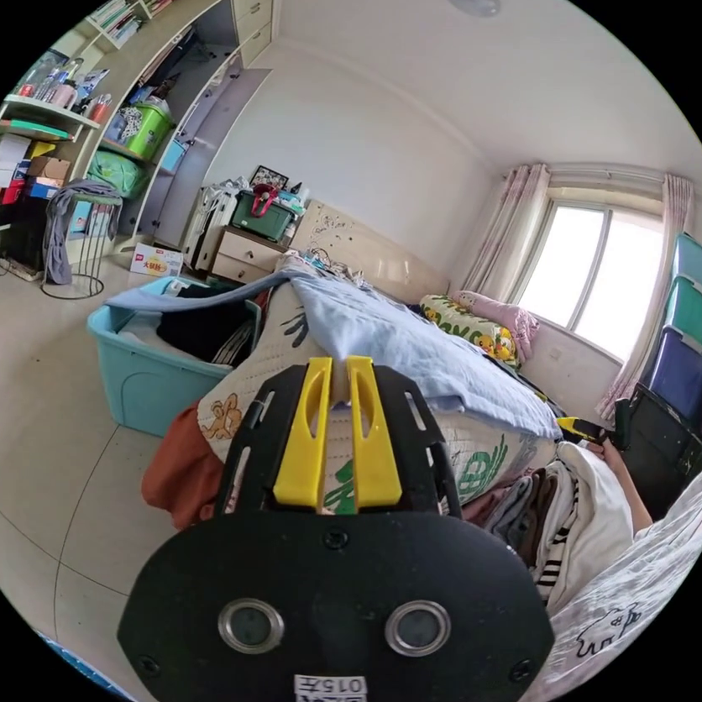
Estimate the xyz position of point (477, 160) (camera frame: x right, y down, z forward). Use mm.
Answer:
(2207, -3246, 2918)

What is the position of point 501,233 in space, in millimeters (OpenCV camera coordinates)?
(2255, -1742, 2844)

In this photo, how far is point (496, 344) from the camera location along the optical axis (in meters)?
2.06

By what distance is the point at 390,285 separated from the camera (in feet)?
11.46

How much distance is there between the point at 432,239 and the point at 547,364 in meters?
2.48

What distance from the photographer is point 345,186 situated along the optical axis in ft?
9.10

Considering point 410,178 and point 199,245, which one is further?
point 410,178

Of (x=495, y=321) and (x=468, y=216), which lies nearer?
(x=495, y=321)

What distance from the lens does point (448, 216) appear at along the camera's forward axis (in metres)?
3.27

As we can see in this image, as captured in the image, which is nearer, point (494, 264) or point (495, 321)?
point (495, 321)

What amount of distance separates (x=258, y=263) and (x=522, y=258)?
11.509ft

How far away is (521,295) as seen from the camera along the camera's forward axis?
2.83 m

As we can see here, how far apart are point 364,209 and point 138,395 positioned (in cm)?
336.8

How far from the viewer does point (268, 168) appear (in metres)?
2.39

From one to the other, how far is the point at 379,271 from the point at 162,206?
3.23 m

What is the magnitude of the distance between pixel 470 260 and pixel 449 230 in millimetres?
600

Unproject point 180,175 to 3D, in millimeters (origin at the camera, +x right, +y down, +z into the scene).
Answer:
(-2150, -2260, 2009)

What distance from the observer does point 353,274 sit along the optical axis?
8.926ft

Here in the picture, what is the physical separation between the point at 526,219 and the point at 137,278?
4713mm

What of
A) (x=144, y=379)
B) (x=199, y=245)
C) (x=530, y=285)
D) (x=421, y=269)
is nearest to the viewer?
(x=144, y=379)

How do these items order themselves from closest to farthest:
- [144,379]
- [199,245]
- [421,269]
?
1. [144,379]
2. [199,245]
3. [421,269]

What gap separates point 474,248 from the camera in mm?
3315

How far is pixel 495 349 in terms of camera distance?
207.7cm
